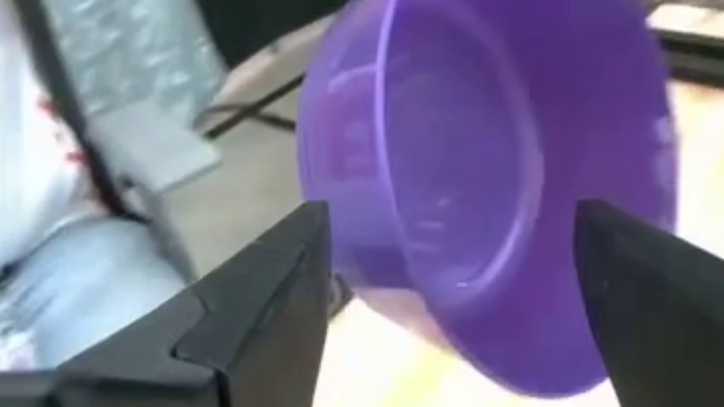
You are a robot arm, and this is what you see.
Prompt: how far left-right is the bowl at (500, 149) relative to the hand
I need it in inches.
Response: right by 0.7 in

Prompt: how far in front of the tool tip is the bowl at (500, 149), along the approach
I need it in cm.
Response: approx. 8.2 cm

